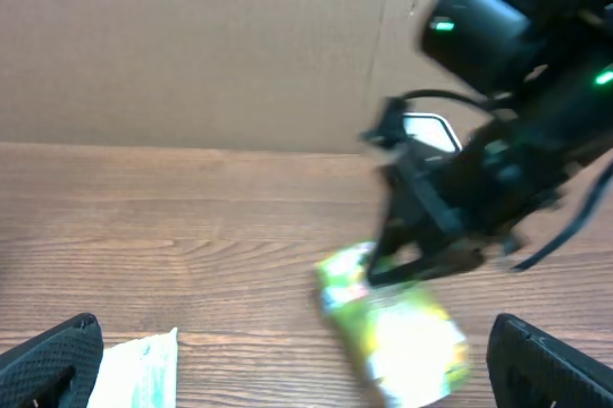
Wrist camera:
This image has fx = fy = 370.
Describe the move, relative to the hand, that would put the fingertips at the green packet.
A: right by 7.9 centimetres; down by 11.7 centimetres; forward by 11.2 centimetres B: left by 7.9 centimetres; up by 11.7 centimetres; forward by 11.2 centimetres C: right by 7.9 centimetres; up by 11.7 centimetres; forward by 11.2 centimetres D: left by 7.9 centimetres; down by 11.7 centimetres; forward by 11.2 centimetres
A: right by 7.9 centimetres; down by 11.7 centimetres; forward by 11.2 centimetres
